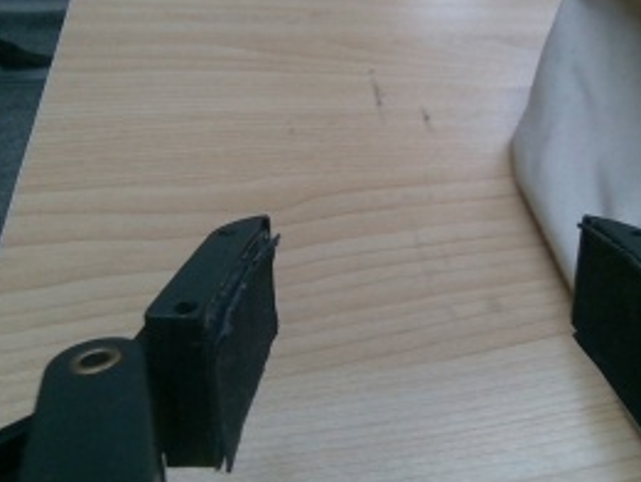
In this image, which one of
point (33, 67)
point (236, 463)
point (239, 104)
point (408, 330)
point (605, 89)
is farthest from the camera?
point (33, 67)

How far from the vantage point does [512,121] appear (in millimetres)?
246

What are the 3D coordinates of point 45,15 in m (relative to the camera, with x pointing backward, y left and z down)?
(-1.258, 0.625, -0.515)

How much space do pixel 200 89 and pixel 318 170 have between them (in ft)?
0.247

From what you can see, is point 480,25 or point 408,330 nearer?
point 408,330

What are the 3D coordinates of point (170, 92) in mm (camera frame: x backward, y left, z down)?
(-250, 68, -69)

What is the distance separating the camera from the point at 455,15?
30.5 centimetres

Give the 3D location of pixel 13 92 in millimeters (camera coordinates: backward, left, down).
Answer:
(-1177, 647, -316)

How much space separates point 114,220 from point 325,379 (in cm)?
9.9

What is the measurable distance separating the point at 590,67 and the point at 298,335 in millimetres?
161

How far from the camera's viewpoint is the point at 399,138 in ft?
0.775

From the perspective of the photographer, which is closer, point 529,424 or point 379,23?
point 529,424

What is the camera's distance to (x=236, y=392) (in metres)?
0.080

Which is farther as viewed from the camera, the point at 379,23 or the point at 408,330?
the point at 379,23

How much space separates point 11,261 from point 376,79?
175 millimetres

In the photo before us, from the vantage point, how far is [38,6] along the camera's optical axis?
125.7cm

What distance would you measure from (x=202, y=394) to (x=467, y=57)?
25.7cm

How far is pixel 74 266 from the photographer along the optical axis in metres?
0.190

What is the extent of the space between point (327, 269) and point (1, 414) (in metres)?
0.105

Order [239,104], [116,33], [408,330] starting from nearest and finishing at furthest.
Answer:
[408,330]
[239,104]
[116,33]

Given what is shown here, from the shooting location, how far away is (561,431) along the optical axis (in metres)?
0.157

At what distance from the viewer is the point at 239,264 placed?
0.085 metres

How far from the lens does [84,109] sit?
24.1 cm
